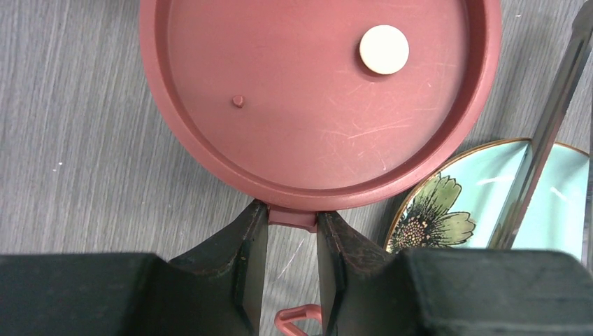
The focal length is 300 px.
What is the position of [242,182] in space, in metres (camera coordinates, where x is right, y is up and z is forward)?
(-0.022, -0.005, 0.121)

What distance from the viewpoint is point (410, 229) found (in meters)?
0.221

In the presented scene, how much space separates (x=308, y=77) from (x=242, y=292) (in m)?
0.086

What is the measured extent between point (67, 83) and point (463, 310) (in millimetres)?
266

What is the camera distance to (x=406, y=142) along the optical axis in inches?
5.00

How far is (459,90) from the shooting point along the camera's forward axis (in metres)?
0.126

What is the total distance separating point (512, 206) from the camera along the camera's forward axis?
0.200 meters

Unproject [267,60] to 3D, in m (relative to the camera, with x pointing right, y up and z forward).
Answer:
(-0.012, 0.045, 0.123)

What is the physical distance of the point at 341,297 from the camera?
0.065 m

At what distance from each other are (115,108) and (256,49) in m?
0.146

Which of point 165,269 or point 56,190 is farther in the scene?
point 56,190

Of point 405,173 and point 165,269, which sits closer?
point 165,269

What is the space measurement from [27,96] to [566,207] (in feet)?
1.317

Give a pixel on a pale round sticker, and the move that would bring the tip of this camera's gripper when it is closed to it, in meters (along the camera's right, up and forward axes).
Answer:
(383, 50), offset (0.038, 0.066, -0.028)

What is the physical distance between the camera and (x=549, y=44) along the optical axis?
0.225m

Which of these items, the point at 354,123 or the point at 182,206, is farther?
the point at 182,206

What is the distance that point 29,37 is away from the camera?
0.207 m

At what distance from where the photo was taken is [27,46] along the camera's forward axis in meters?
0.208
